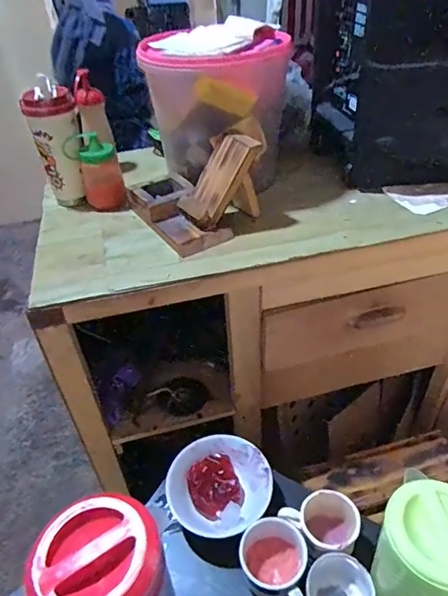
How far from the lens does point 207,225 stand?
721 millimetres

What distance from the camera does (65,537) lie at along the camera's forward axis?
0.457m

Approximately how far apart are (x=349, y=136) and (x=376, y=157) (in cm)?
6.1

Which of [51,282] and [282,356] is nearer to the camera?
[51,282]

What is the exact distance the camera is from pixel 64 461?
1573 mm

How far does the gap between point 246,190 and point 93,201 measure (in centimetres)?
28.9

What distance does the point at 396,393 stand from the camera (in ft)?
3.337

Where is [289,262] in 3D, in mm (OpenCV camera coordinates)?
(99, -54, 687)

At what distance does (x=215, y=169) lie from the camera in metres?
0.735

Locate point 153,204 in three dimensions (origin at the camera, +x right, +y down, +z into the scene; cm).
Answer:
(-11.7, -15.5, 75.5)

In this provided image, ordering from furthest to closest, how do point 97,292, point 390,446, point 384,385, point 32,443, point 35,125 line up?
point 32,443 > point 384,385 > point 390,446 > point 35,125 > point 97,292

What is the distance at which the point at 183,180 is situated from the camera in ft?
2.591

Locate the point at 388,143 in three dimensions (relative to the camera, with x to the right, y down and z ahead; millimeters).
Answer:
(288, -270, 795)

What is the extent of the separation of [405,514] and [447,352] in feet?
1.780

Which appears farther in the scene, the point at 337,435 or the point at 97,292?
the point at 337,435

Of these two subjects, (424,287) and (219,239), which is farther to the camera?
(424,287)

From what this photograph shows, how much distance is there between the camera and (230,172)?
2.304 feet

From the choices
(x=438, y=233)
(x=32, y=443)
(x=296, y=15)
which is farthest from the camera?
(x=32, y=443)

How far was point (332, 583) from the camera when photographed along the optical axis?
1.973ft

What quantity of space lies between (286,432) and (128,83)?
4.689 ft

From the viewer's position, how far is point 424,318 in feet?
2.764

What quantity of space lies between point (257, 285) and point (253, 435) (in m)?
0.367

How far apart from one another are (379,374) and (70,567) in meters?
0.703
